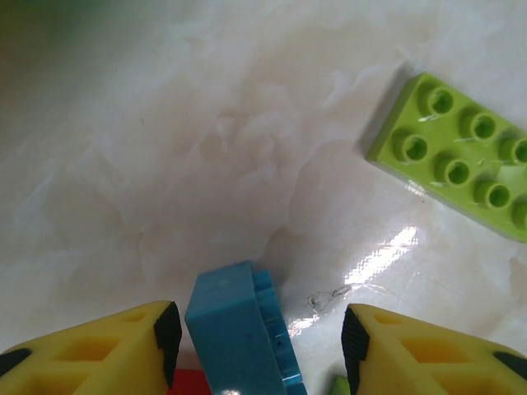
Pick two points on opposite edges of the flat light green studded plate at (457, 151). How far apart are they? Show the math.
Actual size ≈ 3.1 cm
Edges: (443, 201), (493, 112)
Size in pixels = √((493 - 443)² + (201 - 112)²) = 102 px
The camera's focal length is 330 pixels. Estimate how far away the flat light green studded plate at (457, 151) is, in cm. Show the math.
Depth = focal length × actual size / size in pixels = 330 × 3.1 / 102 = 10.0 cm
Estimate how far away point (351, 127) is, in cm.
11.0
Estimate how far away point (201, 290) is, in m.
0.097
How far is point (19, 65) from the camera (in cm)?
10.1
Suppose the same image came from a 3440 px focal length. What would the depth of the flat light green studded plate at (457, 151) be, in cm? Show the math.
Depth = focal length × actual size / size in pixels = 3440 × 3.1 / 102 = 104.5 cm
